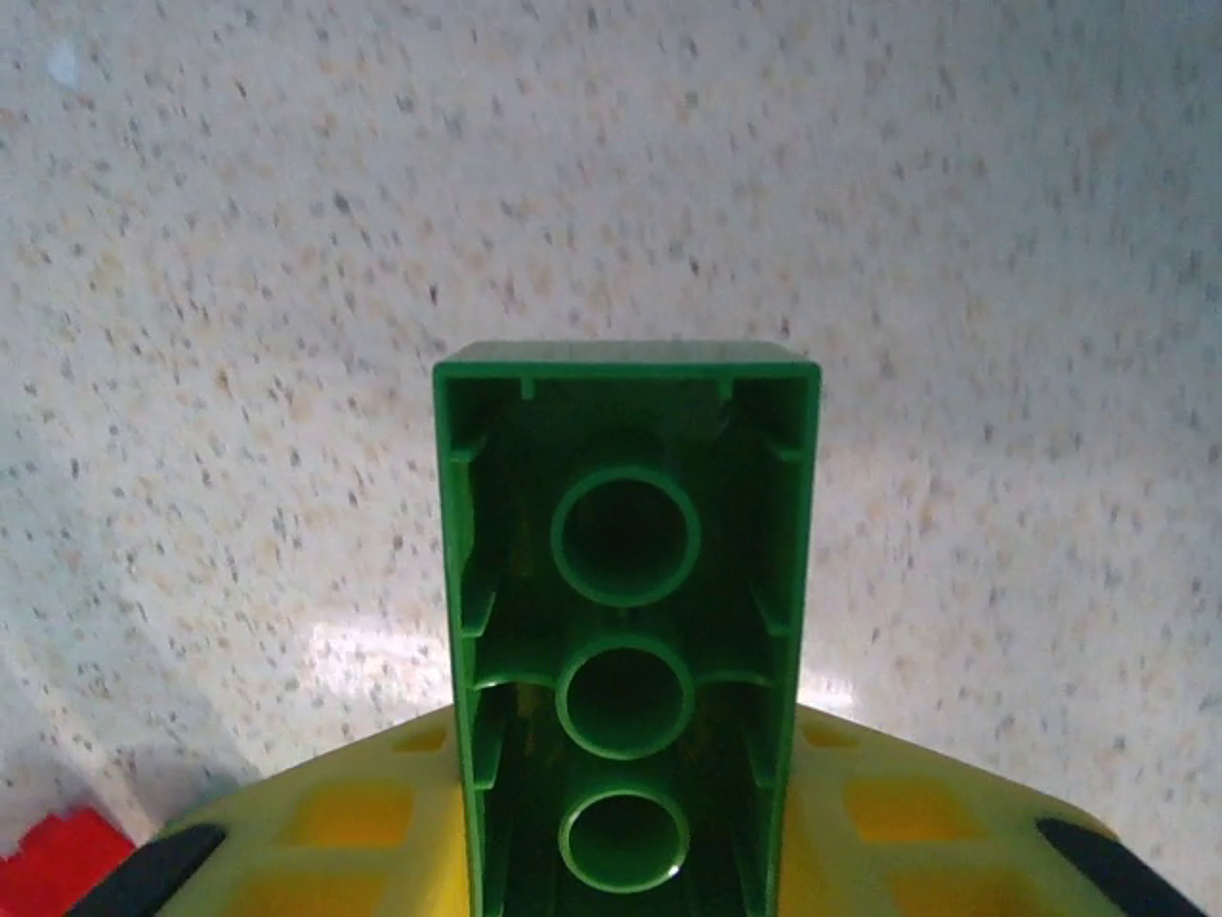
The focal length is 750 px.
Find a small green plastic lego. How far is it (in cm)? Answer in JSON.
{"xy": [566, 629], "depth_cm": 7.8}
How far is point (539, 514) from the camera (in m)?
0.080
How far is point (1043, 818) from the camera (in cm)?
6.2
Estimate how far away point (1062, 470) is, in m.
0.164
